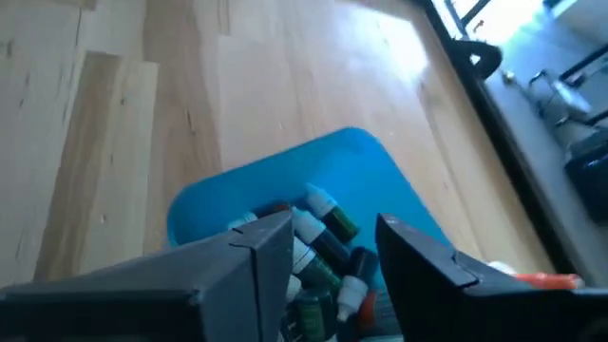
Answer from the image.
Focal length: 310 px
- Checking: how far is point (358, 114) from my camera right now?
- About 291 mm.
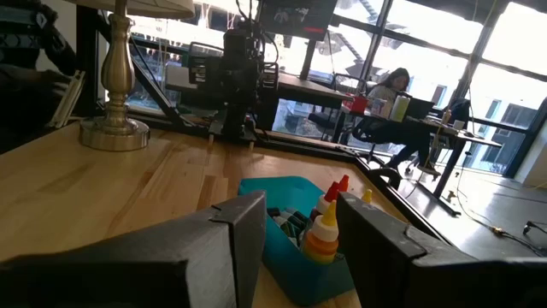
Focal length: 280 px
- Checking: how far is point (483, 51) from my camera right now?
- About 3575 mm.
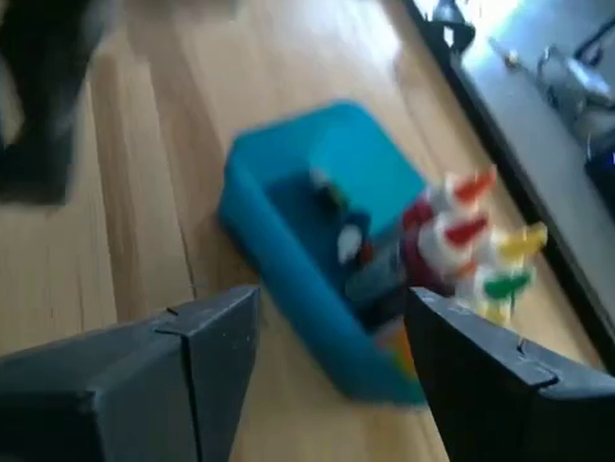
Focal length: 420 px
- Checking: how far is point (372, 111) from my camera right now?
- About 424 mm.
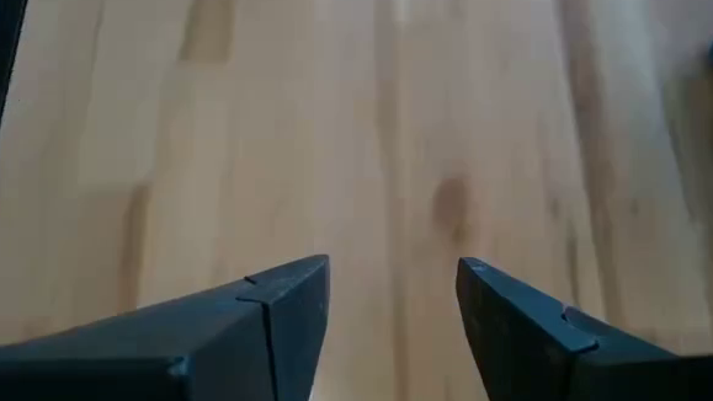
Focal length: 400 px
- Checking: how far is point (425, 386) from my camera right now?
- About 172 mm.
